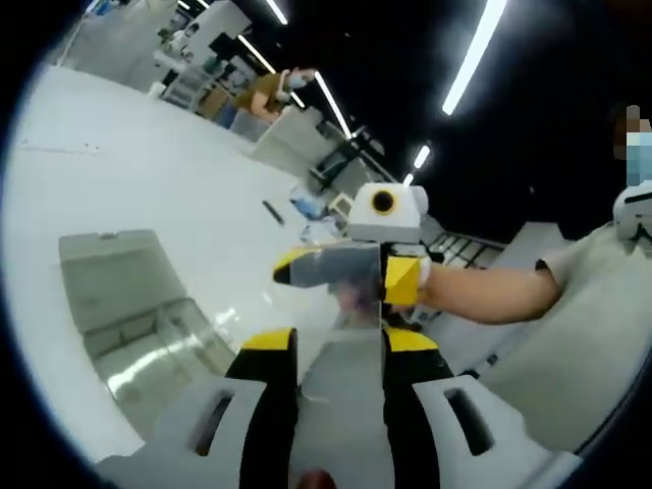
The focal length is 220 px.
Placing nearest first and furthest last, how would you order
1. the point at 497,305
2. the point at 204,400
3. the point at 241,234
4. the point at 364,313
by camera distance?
1. the point at 204,400
2. the point at 364,313
3. the point at 497,305
4. the point at 241,234

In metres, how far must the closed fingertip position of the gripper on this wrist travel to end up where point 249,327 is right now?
0.251

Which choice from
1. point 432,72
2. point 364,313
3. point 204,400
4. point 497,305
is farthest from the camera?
point 432,72

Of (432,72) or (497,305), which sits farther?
(432,72)

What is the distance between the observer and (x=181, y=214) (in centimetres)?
36.0

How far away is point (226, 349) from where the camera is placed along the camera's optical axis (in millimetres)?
206

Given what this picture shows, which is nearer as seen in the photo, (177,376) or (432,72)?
(177,376)

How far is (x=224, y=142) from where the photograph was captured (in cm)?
92.8

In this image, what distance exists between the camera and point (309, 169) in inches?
69.08

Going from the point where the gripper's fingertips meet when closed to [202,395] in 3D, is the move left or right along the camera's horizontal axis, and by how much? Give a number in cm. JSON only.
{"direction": "left", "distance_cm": 4.3}

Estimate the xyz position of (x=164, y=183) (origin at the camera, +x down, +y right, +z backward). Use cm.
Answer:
(-12.0, -38.2, -36.3)

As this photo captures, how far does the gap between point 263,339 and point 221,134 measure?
122.2 cm

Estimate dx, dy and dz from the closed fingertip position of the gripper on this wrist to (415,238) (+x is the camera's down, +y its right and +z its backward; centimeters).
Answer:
(-4.9, 8.4, -8.6)

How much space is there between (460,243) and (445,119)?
367.1cm

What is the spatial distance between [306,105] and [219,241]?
18.275 ft

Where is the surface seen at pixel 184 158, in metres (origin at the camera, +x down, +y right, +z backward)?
(-0.238, -0.452, -0.507)

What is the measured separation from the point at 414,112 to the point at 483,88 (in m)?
1.713

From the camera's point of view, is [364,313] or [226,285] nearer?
[364,313]

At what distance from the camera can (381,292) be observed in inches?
4.11

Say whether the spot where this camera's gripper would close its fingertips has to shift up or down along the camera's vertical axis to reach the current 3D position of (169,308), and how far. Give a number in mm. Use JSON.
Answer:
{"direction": "down", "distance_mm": 31}

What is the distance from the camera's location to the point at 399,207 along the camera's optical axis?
21.2 cm

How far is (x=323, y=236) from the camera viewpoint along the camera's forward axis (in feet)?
3.374

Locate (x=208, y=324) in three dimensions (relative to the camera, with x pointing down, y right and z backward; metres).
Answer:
(0.104, -0.151, -0.211)

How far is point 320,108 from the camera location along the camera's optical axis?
16.217 feet

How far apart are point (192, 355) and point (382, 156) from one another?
591.3 cm

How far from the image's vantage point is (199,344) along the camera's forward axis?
0.705 feet

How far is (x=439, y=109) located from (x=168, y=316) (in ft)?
12.578
